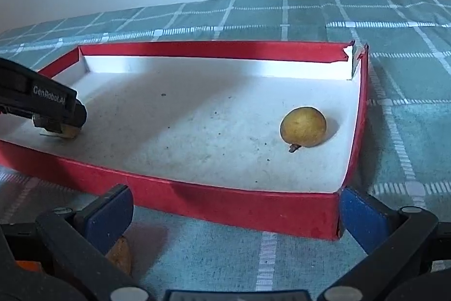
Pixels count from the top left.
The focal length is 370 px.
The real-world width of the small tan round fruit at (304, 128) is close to 3.1 centimeters.
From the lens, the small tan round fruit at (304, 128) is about 23.0 centimeters away.
